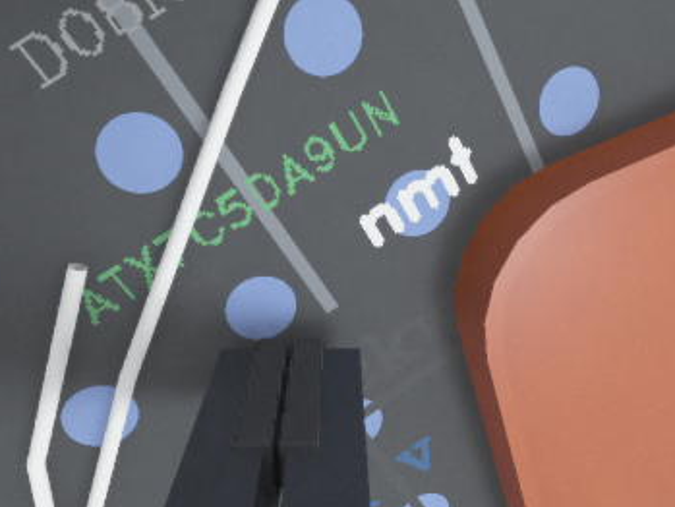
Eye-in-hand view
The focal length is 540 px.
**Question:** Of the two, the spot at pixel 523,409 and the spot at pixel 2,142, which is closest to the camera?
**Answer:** The spot at pixel 2,142, it seems.

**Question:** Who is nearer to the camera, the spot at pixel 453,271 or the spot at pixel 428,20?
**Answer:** Should be the spot at pixel 428,20.

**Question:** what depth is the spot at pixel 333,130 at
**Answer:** 9.5cm or so.

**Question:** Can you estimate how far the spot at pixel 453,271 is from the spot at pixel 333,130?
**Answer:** Roughly 4.0cm in a straight line.

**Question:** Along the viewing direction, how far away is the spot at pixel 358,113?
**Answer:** It's about 9.4cm away.

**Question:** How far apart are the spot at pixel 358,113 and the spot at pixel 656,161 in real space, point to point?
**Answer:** Just about 5.6cm.

